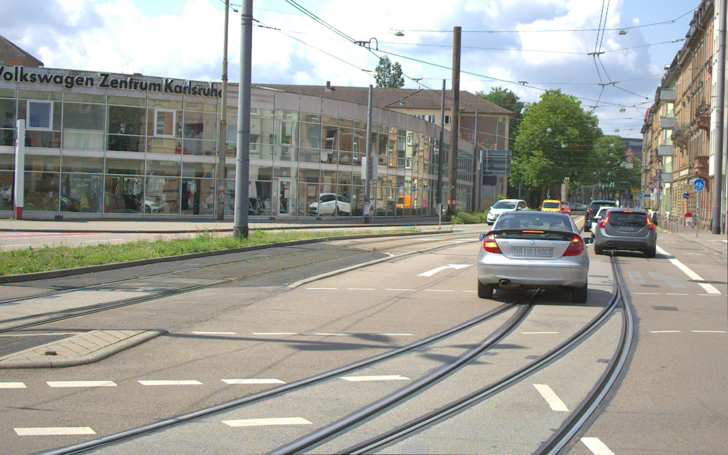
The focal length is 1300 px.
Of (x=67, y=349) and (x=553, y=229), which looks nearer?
(x=67, y=349)

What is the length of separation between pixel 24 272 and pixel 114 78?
46020 millimetres

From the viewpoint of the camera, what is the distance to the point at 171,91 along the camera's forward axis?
6637cm

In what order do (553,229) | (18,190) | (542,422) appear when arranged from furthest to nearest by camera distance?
1. (18,190)
2. (553,229)
3. (542,422)

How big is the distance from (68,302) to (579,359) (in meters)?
7.02

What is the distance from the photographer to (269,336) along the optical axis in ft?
44.1

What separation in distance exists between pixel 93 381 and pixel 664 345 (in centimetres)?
653

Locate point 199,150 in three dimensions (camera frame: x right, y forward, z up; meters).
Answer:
(-8.45, 67.54, 3.75)

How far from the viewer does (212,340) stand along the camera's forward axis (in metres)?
12.9

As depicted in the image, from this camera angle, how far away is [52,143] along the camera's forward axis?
63211mm

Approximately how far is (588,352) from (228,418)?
5.36 m

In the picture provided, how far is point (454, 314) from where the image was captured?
16617 mm

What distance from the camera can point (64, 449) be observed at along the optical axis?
7.66 metres

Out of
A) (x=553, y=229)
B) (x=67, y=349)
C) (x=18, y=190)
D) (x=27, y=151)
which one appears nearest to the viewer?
(x=67, y=349)

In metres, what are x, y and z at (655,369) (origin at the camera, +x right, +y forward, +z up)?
(2.69, 11.87, -1.33)

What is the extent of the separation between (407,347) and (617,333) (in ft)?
10.3

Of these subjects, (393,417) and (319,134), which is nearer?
(393,417)

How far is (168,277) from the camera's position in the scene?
20.9 meters

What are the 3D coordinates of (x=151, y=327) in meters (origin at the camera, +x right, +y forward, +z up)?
(-2.16, 13.36, -1.07)

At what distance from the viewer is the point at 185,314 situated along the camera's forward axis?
15043 mm

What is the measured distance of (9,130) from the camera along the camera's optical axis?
6307cm

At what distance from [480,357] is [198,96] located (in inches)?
2224

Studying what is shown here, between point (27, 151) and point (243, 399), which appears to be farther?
point (27, 151)
